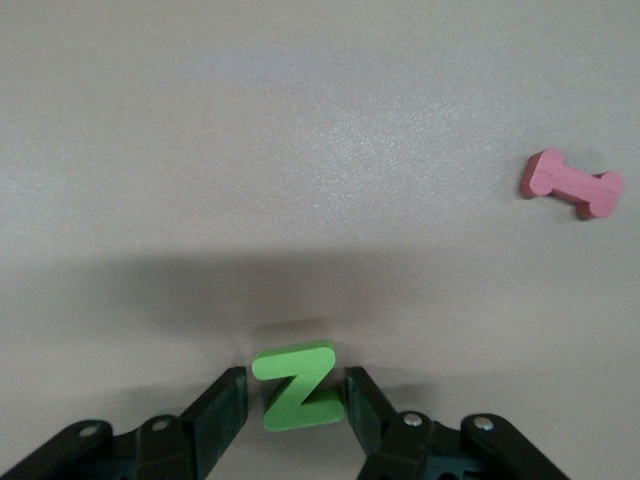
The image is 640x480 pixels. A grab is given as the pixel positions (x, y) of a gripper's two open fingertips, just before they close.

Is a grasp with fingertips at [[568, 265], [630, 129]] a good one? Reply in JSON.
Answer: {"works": true}

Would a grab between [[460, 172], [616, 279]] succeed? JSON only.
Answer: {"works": false, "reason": "slips"}

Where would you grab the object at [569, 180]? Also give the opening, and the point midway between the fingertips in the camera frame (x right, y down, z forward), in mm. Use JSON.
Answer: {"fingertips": [[499, 130], [633, 235]], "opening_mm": 64, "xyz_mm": [91, -21, 142]}

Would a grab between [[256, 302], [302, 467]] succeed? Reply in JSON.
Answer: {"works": true}

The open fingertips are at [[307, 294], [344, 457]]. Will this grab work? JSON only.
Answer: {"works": true}

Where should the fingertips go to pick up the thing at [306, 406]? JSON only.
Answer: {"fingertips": [[288, 317], [309, 444]]}

